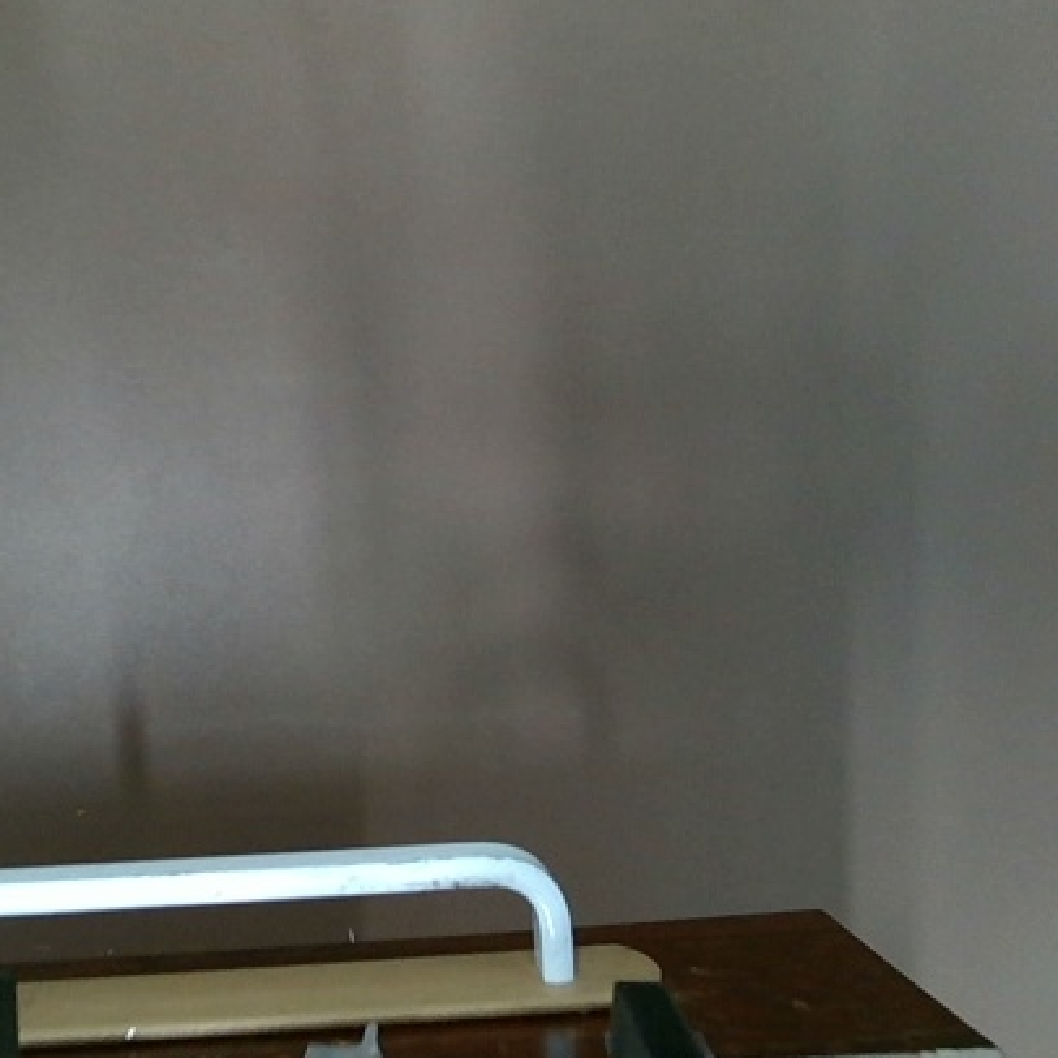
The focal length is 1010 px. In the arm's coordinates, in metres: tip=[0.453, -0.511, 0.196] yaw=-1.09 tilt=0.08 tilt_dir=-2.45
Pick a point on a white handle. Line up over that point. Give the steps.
White handle: pixel (433, 866)
Spot straight below the gripper: (330, 846)
Error right in the image ~ 0.024 m
Error up in the image ~ -0.004 m
Image right, in the arm's axes = (cos(yaw), sin(yaw)) = (cos(-1.09), sin(-1.09)) = (0.462, -0.887)
Image up, in the arm's axes = (-sin(yaw), cos(yaw)) = (0.887, 0.462)
Move = error right * image right + error up * image up = 0.024 * (0.462, -0.887) + (-0.004) * (0.887, 0.462) = (0.008, -0.023) m
Target = tip + move = (0.453, -0.511) + (0.008, -0.023) = (0.461, -0.534) m
Length of the move = sqrt(0.008**2 + (-0.023)**2) = 0.024 m
Already lined up (within 0.02 m)? 0.024 >= 0.02, so no
